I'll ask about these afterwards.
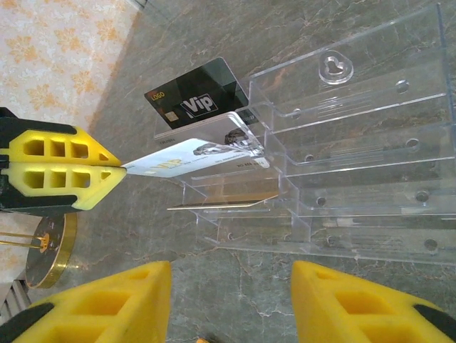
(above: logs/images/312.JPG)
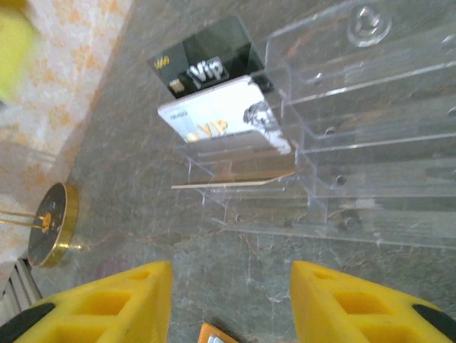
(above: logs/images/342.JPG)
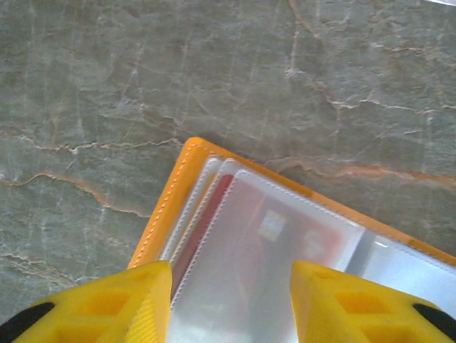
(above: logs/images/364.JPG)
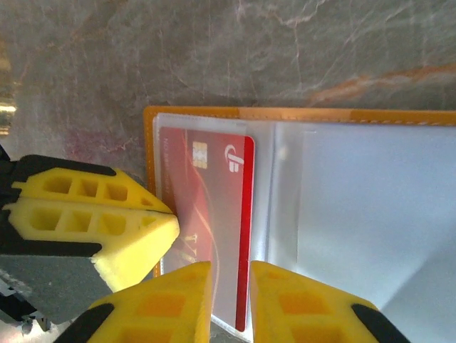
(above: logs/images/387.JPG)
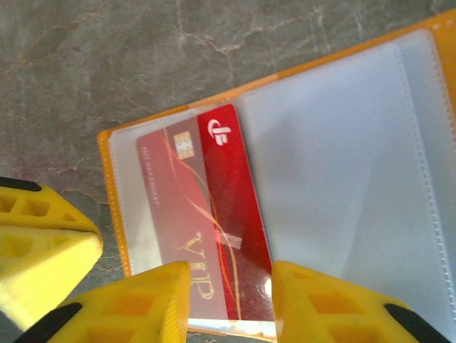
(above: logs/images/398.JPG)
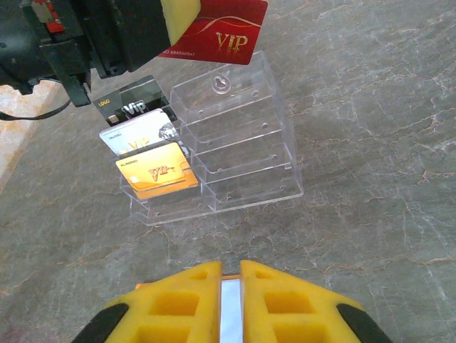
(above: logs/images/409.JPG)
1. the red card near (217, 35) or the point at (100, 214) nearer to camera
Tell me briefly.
Should be the red card near (217, 35).
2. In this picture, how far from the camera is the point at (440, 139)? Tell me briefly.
It's roughly 9.5 in from the lens.
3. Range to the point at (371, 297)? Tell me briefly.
About 8.3 in from the camera.
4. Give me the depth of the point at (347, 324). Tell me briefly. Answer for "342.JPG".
Around 2.2 in.
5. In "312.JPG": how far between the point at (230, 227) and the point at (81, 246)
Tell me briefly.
My estimate is 12.5 in.
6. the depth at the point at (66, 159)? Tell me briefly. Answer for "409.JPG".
I'd estimate 20.1 in.
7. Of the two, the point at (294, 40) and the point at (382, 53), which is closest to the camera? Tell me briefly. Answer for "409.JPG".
The point at (382, 53) is closer to the camera.
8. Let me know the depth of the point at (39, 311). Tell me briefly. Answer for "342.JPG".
Its depth is about 2.4 in.
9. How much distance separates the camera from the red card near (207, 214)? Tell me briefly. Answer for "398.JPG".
4.7 in or so.
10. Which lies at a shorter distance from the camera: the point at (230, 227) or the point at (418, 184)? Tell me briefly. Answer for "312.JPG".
Going with the point at (418, 184).
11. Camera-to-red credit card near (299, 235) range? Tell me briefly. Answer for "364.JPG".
Somewhere near 4.5 in.
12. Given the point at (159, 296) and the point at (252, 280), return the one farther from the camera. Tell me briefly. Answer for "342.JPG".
Probably the point at (252, 280).
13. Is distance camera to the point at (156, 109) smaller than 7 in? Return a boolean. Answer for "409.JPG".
False
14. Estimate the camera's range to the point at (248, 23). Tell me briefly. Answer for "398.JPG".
Around 4.4 in.
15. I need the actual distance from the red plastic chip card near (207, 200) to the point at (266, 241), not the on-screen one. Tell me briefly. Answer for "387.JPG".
About 1.2 in, straight-line.
